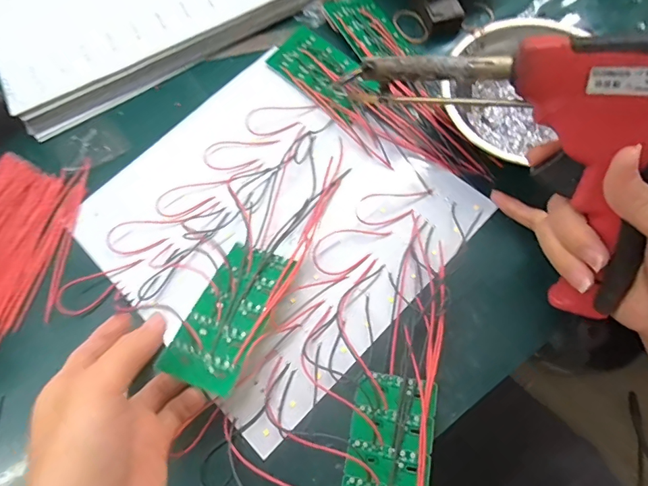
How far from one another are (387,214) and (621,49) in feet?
0.535

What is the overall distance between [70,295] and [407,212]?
0.806 ft

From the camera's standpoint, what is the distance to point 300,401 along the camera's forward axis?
0.912 feet

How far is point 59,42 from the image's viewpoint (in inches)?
15.15

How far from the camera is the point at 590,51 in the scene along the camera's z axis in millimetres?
207

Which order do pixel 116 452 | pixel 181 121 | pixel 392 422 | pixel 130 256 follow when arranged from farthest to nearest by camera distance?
pixel 181 121
pixel 130 256
pixel 392 422
pixel 116 452

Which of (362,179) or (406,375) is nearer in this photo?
(406,375)

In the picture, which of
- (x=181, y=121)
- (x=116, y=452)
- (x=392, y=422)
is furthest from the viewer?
(x=181, y=121)

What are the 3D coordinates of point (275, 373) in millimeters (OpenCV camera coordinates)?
(-32, 85, 286)

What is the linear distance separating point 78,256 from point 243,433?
0.586 ft

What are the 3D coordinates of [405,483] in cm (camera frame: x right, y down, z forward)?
(4.6, 13.6, 25.0)

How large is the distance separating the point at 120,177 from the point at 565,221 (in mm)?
318

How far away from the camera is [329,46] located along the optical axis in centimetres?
37.4

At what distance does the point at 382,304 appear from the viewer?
0.294 m

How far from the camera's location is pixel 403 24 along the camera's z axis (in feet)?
1.278

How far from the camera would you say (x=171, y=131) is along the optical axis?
1.207 ft

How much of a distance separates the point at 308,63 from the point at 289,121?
0.192 feet

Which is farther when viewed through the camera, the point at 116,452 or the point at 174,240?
the point at 174,240

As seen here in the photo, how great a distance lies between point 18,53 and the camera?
382 mm

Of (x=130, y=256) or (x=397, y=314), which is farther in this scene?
(x=130, y=256)

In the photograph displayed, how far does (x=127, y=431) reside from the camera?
19.8 cm

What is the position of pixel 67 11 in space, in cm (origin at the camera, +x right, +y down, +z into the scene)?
(-23.3, -21.0, 40.1)

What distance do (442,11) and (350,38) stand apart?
0.079 m
